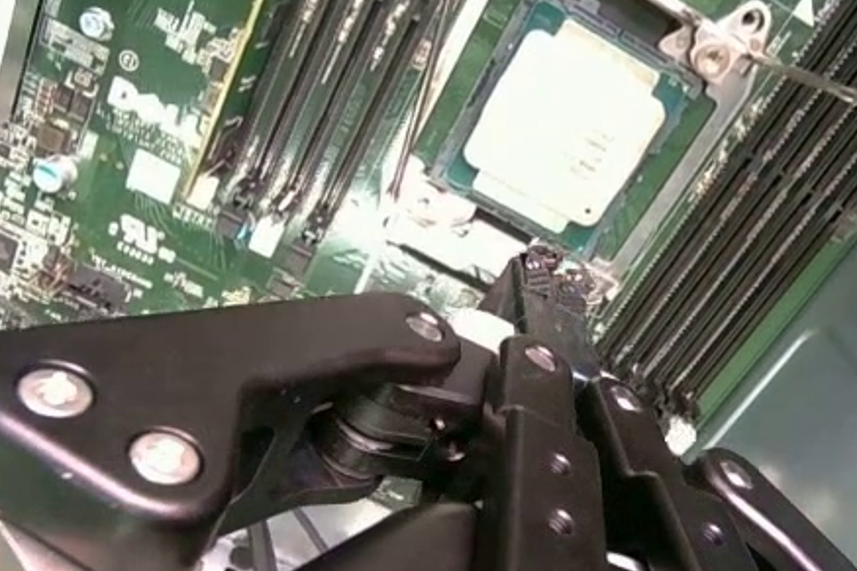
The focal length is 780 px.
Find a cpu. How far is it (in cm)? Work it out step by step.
Location: (579, 120)
Opposite edges: (523, 197), (613, 47)
Span in pixels = √((613 - 523)² + (197 - 47)²) = 175 px
Actual span ≈ 4.4 cm
Depth = focal length · actual span / span in pixels = 780 · 4.4 / 175 = 19.6 cm
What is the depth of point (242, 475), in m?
0.098
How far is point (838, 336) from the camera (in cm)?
21.4
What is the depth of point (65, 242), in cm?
23.3
